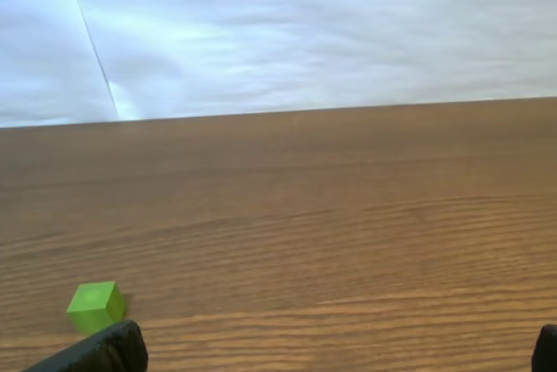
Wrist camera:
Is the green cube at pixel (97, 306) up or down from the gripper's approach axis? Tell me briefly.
Shift down.
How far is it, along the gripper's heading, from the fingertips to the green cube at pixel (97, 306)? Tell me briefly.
147 millimetres more.
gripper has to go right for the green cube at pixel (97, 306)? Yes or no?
No.
